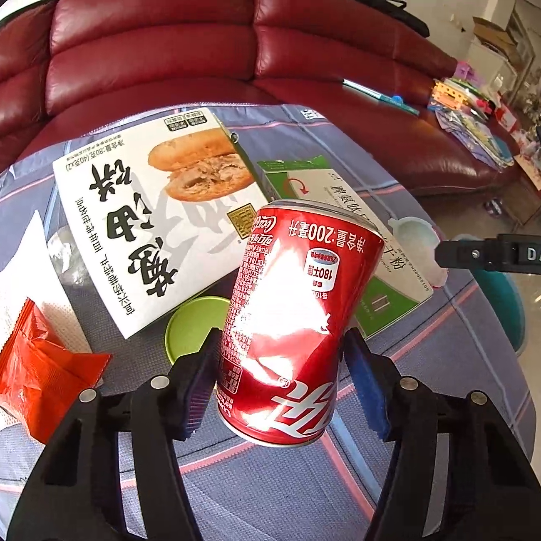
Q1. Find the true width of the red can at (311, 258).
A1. About 41 mm across.

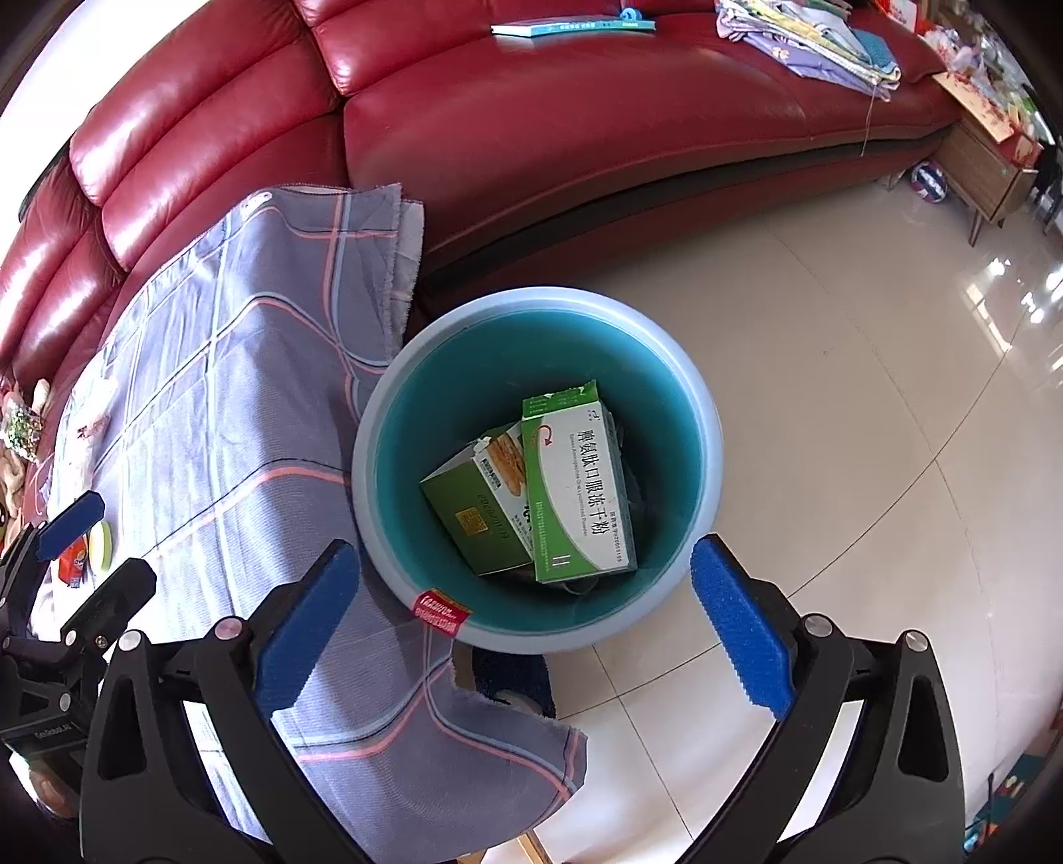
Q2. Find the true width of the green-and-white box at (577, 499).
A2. About 77 mm across.

